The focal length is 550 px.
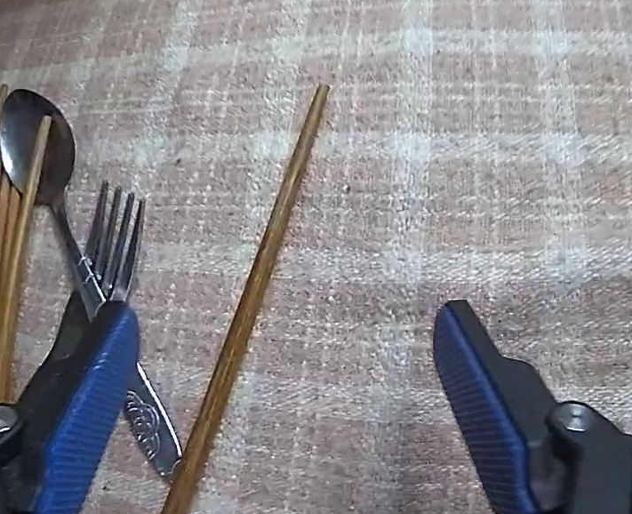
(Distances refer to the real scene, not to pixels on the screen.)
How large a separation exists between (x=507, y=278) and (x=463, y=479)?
0.06 meters

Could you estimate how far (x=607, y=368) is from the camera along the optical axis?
0.14 meters

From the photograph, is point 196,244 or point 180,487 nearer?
point 180,487

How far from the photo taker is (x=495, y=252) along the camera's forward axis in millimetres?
153

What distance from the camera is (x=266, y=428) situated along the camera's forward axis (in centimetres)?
15.7

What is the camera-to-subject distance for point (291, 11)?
0.19 metres

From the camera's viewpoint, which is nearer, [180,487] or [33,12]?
[180,487]

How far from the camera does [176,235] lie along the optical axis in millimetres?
180

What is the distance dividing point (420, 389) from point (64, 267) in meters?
0.13

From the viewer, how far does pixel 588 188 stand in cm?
15.0

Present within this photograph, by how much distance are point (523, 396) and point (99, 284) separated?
0.475 feet

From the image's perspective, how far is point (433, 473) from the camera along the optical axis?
14.2cm

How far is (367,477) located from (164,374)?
0.07m

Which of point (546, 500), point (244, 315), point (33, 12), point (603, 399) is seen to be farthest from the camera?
point (33, 12)

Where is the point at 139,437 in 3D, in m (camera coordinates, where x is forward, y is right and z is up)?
(0.165, -0.056, -0.060)

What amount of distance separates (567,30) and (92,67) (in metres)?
0.19

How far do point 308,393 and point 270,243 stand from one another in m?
0.05

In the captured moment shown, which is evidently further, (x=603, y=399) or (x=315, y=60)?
(x=315, y=60)

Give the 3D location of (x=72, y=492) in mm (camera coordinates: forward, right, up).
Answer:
(75, -37, -39)

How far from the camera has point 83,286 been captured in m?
0.18

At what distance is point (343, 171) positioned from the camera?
0.560ft

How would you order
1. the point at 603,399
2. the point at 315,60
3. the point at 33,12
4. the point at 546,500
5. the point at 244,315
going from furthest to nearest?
1. the point at 33,12
2. the point at 315,60
3. the point at 244,315
4. the point at 603,399
5. the point at 546,500

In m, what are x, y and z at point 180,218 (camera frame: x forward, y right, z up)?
(0.181, -0.046, 0.013)
